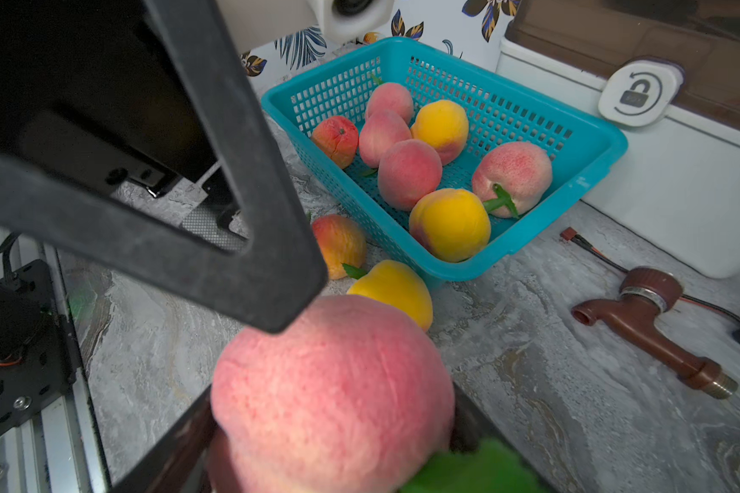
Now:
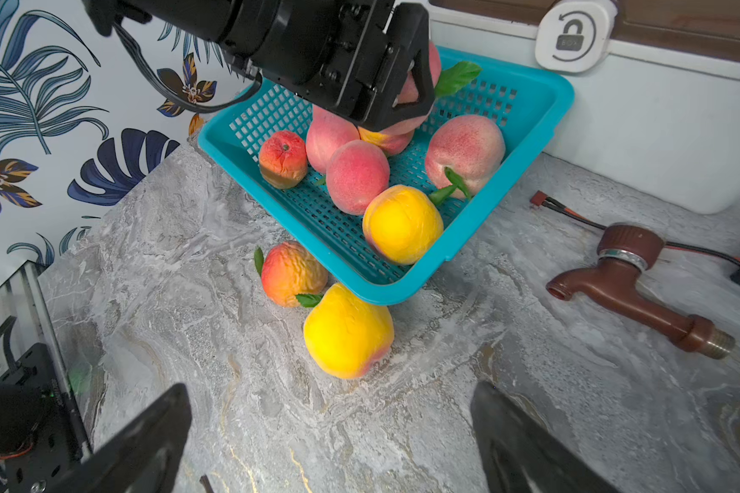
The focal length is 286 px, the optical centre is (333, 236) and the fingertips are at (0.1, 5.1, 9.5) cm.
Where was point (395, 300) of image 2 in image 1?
[458, 277]
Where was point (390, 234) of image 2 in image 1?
[444, 226]
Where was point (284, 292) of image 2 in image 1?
[330, 258]
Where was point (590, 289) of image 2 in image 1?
[613, 319]
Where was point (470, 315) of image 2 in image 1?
[498, 322]
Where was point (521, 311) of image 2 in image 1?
[546, 327]
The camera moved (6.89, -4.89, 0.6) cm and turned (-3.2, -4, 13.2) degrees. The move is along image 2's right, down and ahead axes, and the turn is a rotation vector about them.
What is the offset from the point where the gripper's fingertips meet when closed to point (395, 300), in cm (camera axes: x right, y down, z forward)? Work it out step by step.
In image 1: (458, 277)
Lens distortion: small
With the camera's turn undone = (458, 277) rotated by (3.2, 4, -13.2) degrees = (486, 229)
Shift in x = 486 - 395 = 91 px
Pixels from centre = 486 - 333 = 153 px
Depth = (focal length * move right - pixels from centre * move ahead) / shift = (286 * 6.89 - 153 * 0.6) / 91 = (1970.54 - 91.8) / 91 = 1878.74 / 91 = 20.6 cm
Right of the camera ~ 4.5 cm
Down from the camera ~ 4.3 cm
From the fingertips = (right, down, depth) - fingertips = (4.5, 4.3, 20.6) - (0.1, 5.1, 9.5) = (4.4, -0.8, 11.1) cm
Between the fingers? no
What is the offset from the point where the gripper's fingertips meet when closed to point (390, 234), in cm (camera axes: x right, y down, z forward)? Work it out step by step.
In image 1: (444, 226)
Lens distortion: small
With the camera's turn undone = (444, 226) rotated by (3.2, 4, -13.2) degrees = (461, 181)
Shift in x = 461 - 390 = 71 px
Pixels from centre = 461 - 333 = 128 px
Depth = (focal length * move right - pixels from centre * move ahead) / shift = (286 * 6.89 - 128 * 0.6) / 71 = (1970.54 - 76.8) / 71 = 1893.74 / 71 = 26.7 cm
Right of the camera = (x - centre x) * depth / focal length = (390 - 333) * 26.7 / 286 = 5.3 cm
Down from the camera = (y - centre y) * depth / focal length = (234 - 236) * 26.7 / 286 = -0.2 cm
From the fingertips = (right, down, depth) - fingertips = (5.3, -0.2, 26.7) - (0.1, 5.1, 9.5) = (5.2, -5.3, 17.2) cm
Between the fingers? no
